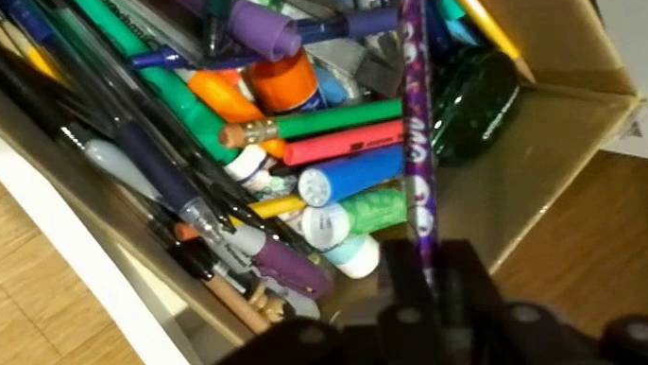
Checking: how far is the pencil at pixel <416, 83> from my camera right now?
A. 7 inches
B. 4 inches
A. 7 inches
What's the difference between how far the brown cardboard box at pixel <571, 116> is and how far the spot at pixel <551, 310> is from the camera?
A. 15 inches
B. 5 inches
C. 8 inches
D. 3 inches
C. 8 inches
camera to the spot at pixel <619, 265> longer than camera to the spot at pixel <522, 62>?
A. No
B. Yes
B. Yes
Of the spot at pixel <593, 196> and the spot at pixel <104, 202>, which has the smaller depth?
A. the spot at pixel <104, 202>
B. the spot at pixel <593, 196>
A. the spot at pixel <104, 202>
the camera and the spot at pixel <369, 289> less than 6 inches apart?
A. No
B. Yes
A. No
